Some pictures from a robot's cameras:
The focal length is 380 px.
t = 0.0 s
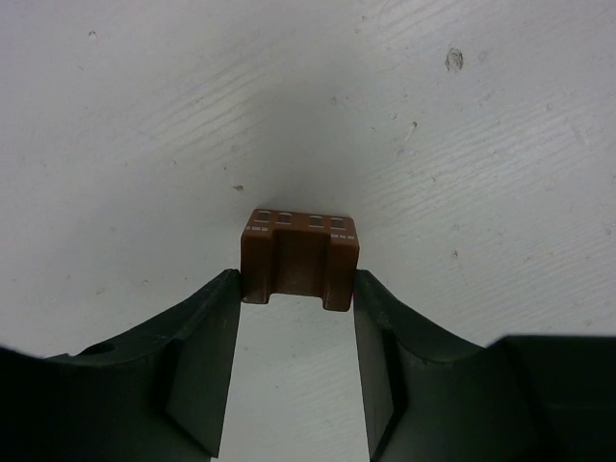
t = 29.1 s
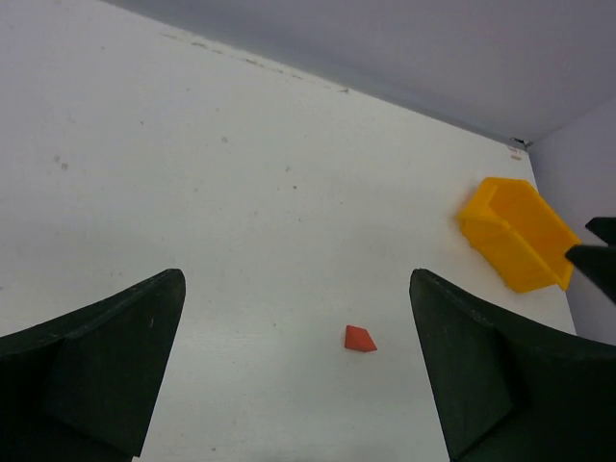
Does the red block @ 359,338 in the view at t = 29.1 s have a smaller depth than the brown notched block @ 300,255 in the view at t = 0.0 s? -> nope
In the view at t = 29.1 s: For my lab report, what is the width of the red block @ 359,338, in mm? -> 28
